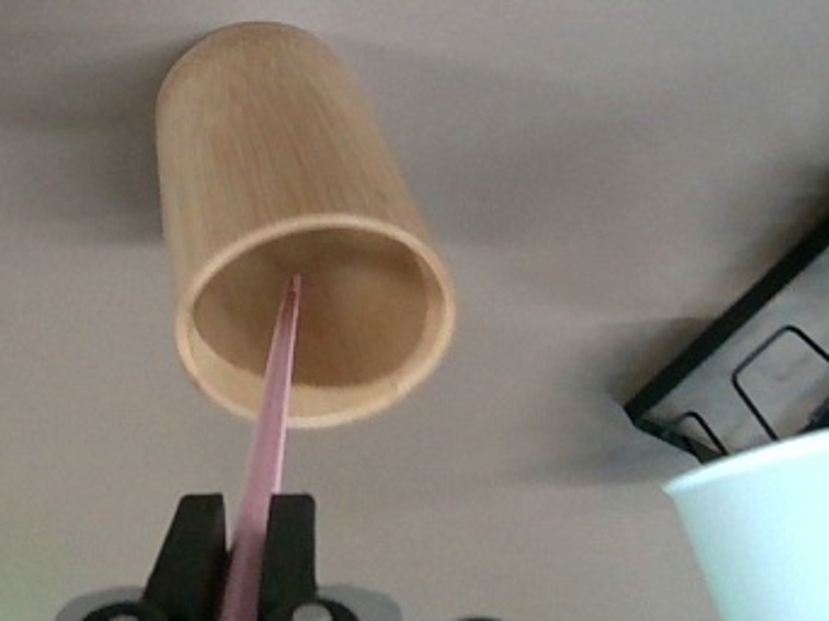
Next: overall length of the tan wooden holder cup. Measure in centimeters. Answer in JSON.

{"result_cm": 14.2}

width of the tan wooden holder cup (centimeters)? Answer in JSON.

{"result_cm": 7.4}

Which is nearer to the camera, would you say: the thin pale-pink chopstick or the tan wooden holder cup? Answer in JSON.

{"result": "thin pale-pink chopstick"}

